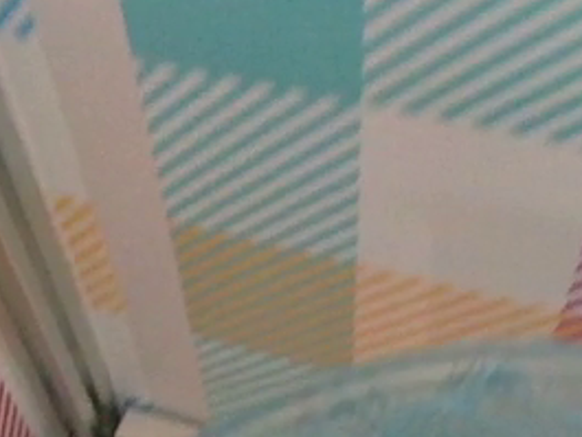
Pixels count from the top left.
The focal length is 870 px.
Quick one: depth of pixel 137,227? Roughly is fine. roughly 399 millimeters
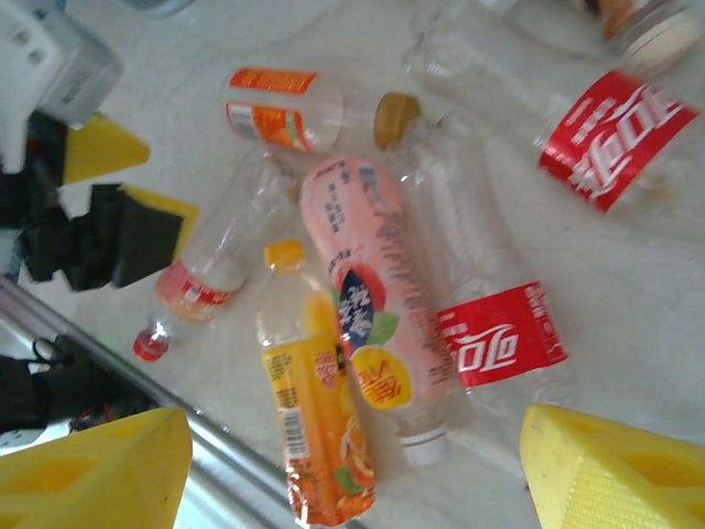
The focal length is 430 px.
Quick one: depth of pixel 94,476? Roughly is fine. roughly 63 millimeters
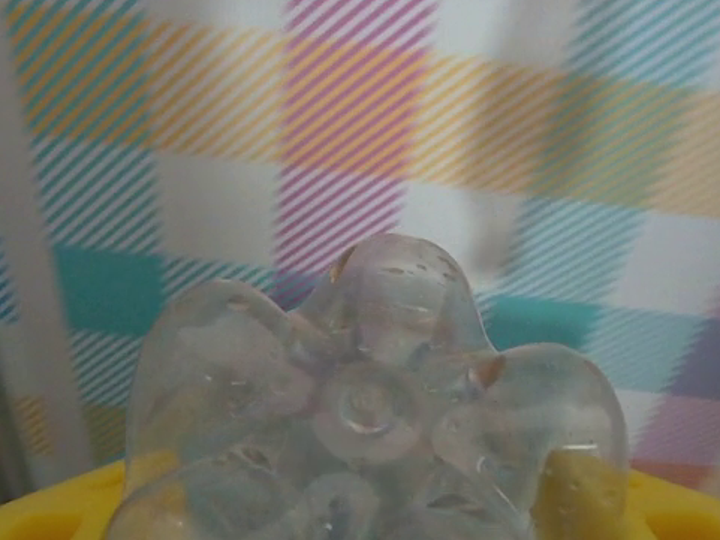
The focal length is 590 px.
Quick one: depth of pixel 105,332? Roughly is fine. roughly 497 millimeters
